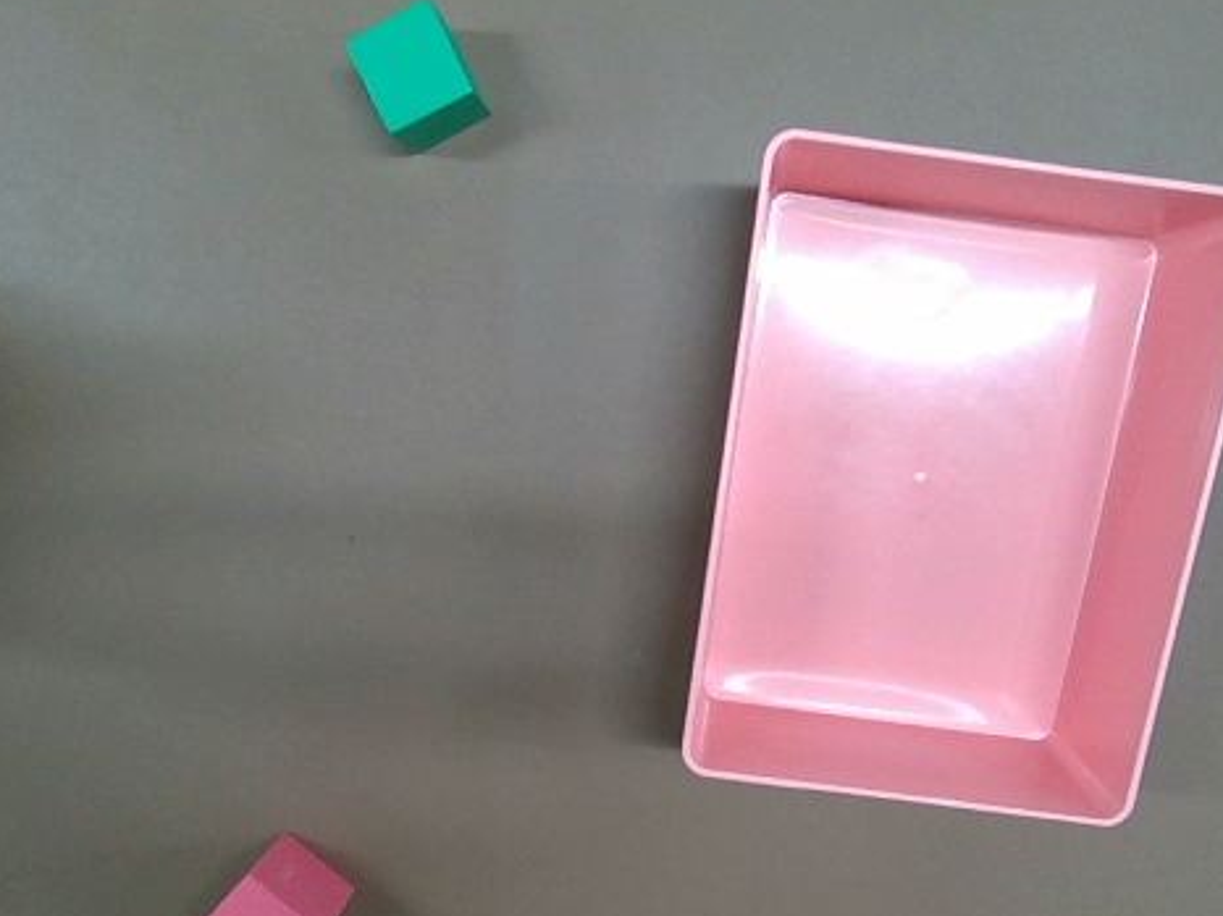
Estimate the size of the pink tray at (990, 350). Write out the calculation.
Real span ~ 32.8 cm
Edges: (935, 801), (1023, 164)
Span in the image = sqrt((1023 - 935)**2 + (801 - 164)**2) = 643 px
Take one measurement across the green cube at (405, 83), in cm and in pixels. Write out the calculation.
Real span ~ 5.0 cm
Edges: (374, 99), (461, 55)
Span in the image = sqrt((461 - 374)**2 + (99 - 55)**2) = 97 px
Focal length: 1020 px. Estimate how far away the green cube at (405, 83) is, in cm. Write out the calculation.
Depth = focal length * real span / span in the image = 1020 * 5.0 / 97 = 52.6 cm
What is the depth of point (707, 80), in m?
0.554
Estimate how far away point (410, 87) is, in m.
0.517
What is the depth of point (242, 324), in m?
0.593
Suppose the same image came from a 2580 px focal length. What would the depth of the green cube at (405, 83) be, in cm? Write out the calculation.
Depth = focal length * real span / span in the image = 2580 * 5.0 / 97 = 133.0 cm
